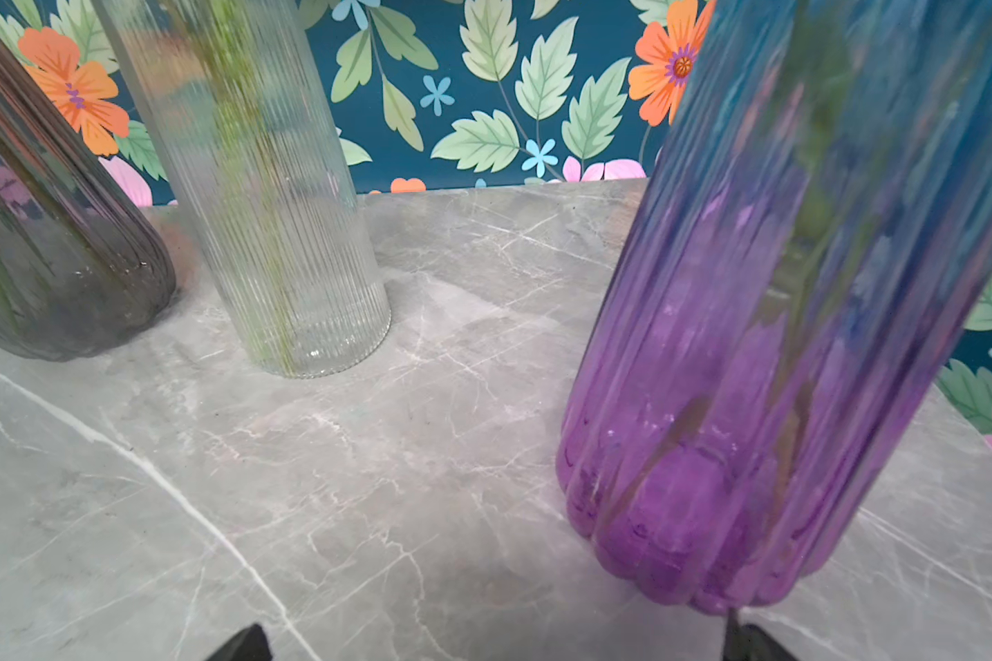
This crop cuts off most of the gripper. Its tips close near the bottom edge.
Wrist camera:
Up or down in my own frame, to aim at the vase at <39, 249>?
Up from the camera's view.
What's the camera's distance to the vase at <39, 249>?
Estimated at 232 millimeters.
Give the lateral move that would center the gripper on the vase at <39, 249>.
Roughly 227 millimeters to the left for the vase at <39, 249>.
